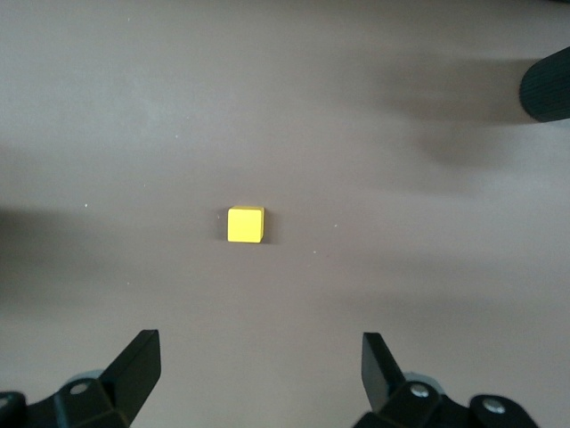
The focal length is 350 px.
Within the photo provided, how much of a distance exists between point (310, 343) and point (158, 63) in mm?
520

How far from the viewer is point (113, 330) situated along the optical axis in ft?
1.967

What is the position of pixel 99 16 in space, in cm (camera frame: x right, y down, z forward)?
(-28.9, -30.5, 52.4)

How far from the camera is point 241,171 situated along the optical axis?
0.554 m

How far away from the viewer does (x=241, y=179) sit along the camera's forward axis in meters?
0.556

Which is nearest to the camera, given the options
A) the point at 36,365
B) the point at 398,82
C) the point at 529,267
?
the point at 398,82

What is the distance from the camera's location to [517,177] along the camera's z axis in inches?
21.43

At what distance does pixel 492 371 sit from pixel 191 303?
53.6 cm

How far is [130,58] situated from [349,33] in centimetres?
34.0

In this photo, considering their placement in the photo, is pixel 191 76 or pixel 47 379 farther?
pixel 47 379

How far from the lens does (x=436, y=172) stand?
0.546m

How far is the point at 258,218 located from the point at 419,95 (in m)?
0.311

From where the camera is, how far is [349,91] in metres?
0.531

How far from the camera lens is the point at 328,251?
1.868 feet

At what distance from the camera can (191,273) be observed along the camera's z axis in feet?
1.905

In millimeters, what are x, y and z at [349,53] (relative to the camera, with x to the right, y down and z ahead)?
(95, -248, 523)

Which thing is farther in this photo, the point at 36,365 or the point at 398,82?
the point at 36,365
